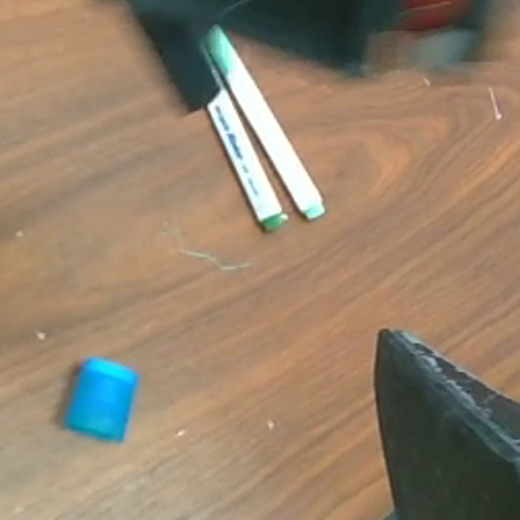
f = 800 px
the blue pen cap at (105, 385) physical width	0.025 m
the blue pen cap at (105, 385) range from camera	0.341 m
